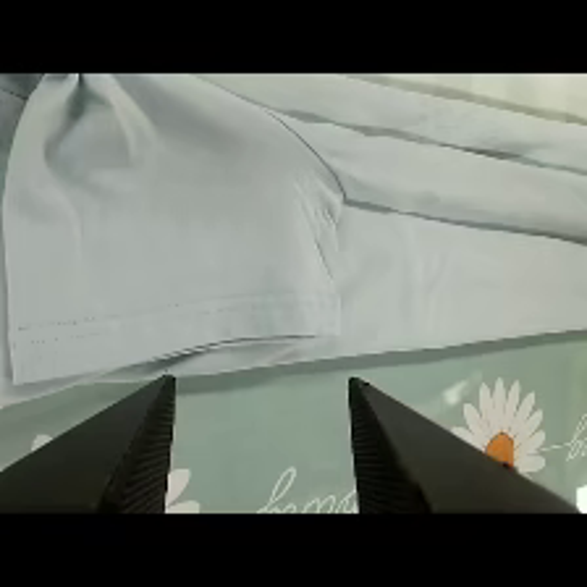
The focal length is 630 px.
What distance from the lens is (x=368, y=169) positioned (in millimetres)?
392

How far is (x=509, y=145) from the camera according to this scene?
47.1cm

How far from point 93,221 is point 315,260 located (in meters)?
0.13

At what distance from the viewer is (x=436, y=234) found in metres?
0.43

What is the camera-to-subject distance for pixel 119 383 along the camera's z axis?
30.2cm

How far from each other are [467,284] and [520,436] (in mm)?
133

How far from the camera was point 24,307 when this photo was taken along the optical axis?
277mm

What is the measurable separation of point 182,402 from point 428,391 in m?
0.18

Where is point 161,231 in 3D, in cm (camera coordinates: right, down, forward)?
(-5.6, -3.6, 31.4)

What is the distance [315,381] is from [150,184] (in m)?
0.15

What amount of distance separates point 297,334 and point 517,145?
0.25m

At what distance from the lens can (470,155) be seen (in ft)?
1.46

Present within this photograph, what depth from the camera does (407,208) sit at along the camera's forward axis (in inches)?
16.19

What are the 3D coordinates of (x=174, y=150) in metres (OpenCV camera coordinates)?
(-0.050, -0.077, 0.317)

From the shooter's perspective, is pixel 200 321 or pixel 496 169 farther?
pixel 496 169

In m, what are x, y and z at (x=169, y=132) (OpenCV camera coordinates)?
(-0.052, -0.086, 0.315)

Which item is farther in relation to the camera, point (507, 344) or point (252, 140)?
point (507, 344)

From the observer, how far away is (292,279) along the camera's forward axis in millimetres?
359

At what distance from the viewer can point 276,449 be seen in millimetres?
355

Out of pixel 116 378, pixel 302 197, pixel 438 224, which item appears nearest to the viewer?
pixel 116 378

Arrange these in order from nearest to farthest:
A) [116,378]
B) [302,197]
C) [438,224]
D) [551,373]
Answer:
1. [116,378]
2. [302,197]
3. [438,224]
4. [551,373]

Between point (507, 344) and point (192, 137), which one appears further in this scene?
point (507, 344)

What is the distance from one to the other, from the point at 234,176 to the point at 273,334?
0.09m
